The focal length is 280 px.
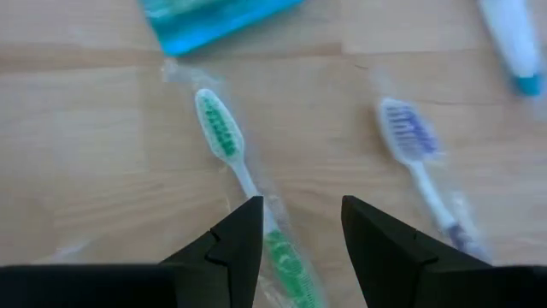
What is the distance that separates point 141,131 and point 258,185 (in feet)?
0.186

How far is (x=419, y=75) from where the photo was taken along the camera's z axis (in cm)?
13.2

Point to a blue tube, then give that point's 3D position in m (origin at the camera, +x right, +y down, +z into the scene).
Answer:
(214,17), at (-0.026, -0.059, 0.117)

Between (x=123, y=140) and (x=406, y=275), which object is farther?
(x=123, y=140)

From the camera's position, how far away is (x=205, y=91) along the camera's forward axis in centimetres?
12.3

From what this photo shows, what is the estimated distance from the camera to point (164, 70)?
12.2 centimetres

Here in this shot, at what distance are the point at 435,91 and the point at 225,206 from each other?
113mm

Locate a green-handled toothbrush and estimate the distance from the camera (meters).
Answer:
(248, 185), 0.124 meters

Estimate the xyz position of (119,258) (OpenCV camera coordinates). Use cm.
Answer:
(-6.8, 4.4, 11.9)

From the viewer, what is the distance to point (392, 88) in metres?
0.130

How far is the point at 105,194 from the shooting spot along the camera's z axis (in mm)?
120

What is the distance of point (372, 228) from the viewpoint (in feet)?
0.256

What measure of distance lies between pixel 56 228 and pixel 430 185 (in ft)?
0.554

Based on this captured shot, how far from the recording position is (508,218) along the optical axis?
5.26 inches

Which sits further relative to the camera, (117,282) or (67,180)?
(67,180)

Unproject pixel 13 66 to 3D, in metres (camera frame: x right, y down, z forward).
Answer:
(-0.112, -0.039, 0.117)

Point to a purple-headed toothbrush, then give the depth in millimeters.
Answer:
(405, 130), 129 millimeters

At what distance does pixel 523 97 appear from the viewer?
13.5cm

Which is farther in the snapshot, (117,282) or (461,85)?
(461,85)

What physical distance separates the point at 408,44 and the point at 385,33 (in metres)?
0.012
